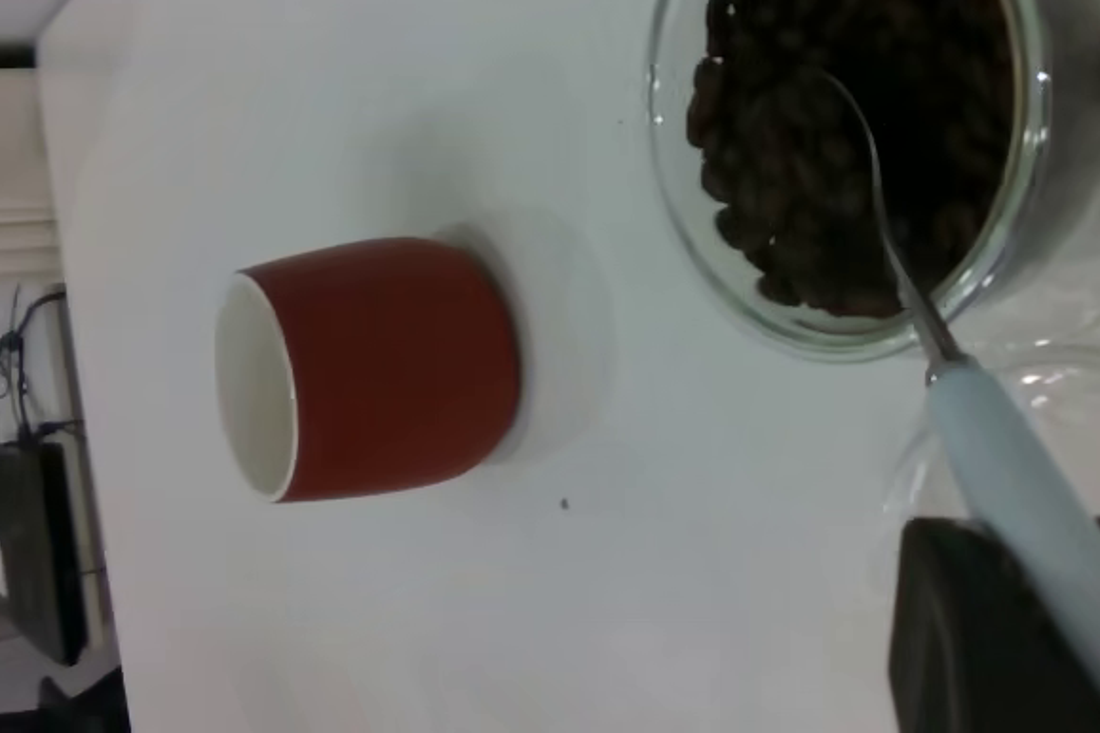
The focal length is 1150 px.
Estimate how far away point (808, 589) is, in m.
0.320
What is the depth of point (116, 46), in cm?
76.2
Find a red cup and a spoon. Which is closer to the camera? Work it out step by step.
Red cup: at (371, 363), depth ≈ 37.8 cm
Spoon: at (1017, 490), depth ≈ 11.8 cm
Comparison: 11.8 < 37.8
Answer: spoon
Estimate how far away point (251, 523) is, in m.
0.664
